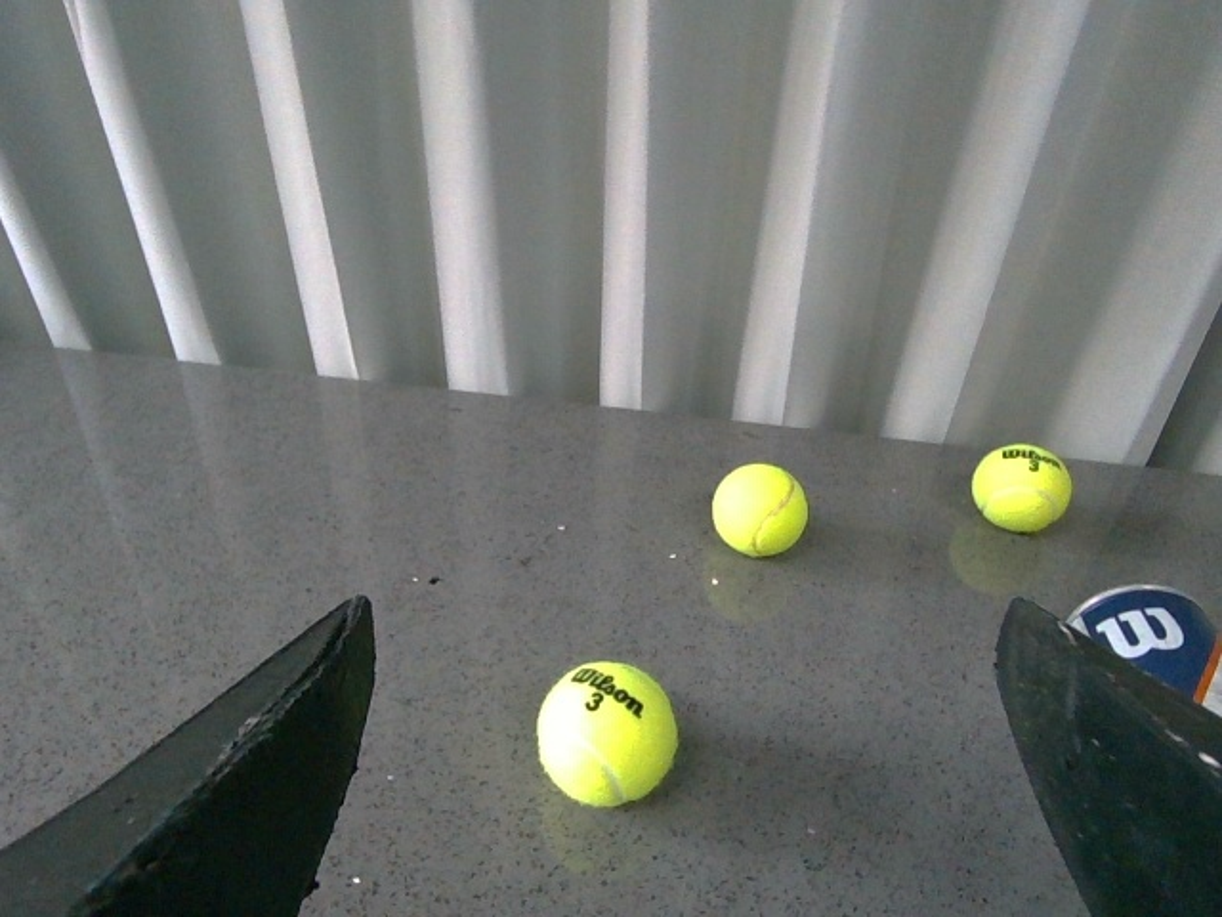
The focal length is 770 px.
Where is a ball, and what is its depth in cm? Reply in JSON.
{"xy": [608, 734], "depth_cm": 34.9}
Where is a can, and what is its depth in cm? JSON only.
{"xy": [1152, 625], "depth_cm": 35.0}
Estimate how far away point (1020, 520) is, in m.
0.583
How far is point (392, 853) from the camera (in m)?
0.352
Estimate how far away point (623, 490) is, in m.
0.626
